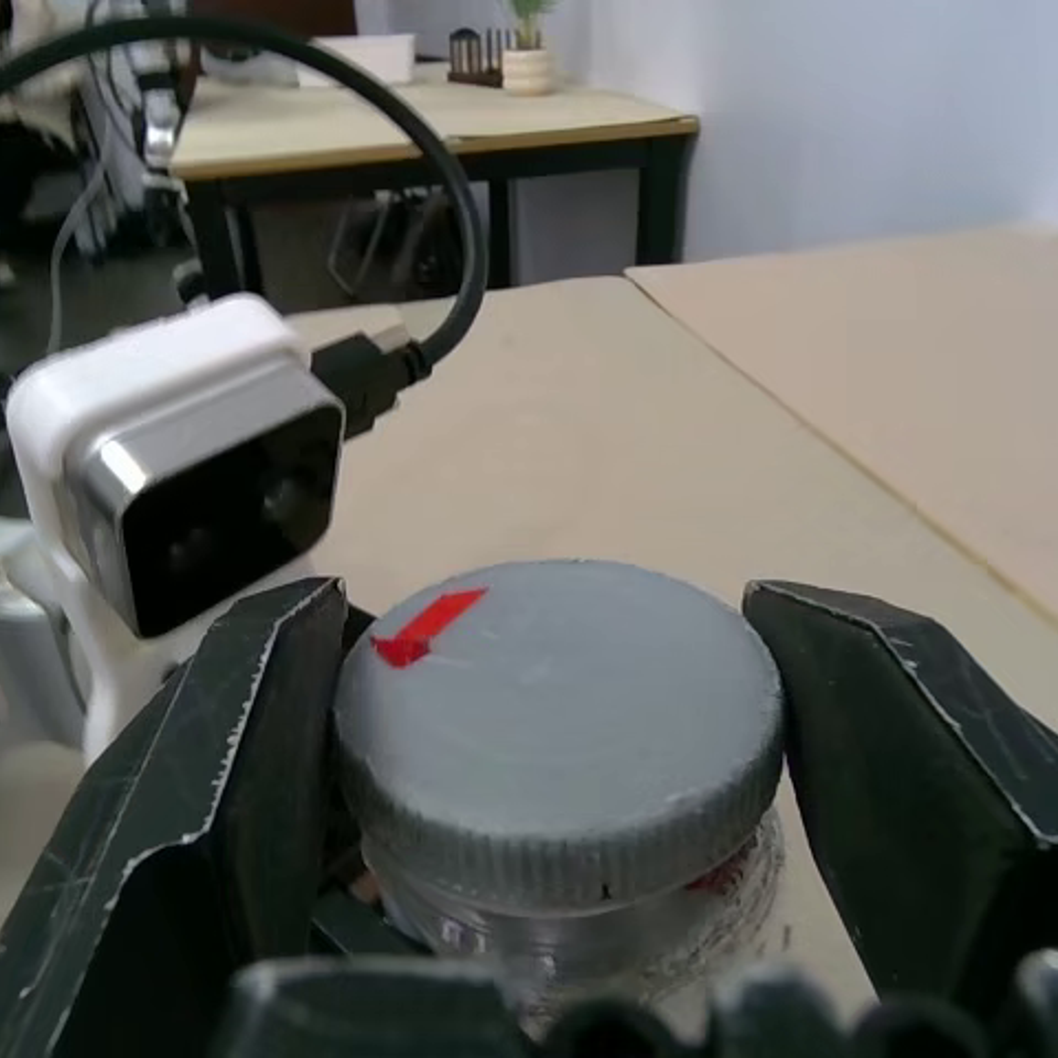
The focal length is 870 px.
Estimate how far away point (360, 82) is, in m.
0.20
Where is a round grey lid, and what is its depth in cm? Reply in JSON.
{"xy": [560, 728], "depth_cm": 8.4}
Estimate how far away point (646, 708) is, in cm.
8.6
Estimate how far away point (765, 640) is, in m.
0.10
